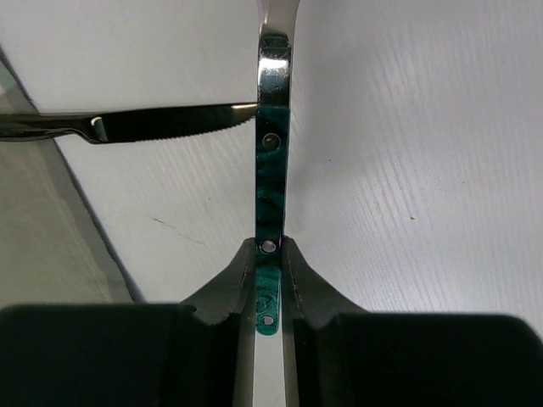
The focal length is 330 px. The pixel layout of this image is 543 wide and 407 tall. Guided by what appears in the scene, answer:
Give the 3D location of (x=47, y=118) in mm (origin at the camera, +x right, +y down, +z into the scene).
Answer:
(-143, -57, 208)

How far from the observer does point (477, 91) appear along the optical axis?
0.523 feet

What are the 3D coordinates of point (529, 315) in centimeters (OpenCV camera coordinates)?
(15.9, 6.6, 20.2)

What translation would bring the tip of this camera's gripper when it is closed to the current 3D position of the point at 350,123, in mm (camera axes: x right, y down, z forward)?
(43, -63, 27)

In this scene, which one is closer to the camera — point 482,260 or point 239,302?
point 239,302

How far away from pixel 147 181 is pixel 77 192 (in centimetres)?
5.6

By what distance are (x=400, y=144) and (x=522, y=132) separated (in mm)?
58

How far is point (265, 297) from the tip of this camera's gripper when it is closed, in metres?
0.023

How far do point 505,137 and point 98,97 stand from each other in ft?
0.748

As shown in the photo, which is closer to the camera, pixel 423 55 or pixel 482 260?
pixel 423 55

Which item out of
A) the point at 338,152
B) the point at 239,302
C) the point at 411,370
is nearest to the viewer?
the point at 411,370

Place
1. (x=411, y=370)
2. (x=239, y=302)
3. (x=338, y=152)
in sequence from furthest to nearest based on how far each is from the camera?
(x=338, y=152) → (x=239, y=302) → (x=411, y=370)

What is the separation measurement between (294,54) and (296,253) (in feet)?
0.352

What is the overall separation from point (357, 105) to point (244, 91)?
6.1cm

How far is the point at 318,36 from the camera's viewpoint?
164 mm

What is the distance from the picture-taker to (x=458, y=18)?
0.150m

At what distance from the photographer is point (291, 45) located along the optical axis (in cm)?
10.7

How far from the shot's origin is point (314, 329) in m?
0.042

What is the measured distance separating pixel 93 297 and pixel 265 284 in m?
0.187

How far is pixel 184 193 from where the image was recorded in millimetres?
214

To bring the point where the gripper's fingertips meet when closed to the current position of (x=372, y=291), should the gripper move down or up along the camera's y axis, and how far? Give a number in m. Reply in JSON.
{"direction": "down", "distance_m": 0.037}

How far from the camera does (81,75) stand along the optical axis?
196mm

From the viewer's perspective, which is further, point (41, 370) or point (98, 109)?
point (98, 109)

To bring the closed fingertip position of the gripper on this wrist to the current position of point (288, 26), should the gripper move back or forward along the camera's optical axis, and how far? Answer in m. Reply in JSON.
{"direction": "back", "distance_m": 0.043}

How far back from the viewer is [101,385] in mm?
30

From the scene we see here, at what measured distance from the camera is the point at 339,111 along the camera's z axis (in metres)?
0.176

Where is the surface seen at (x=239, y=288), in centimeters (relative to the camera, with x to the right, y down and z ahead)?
(-0.9, 2.2, 8.8)
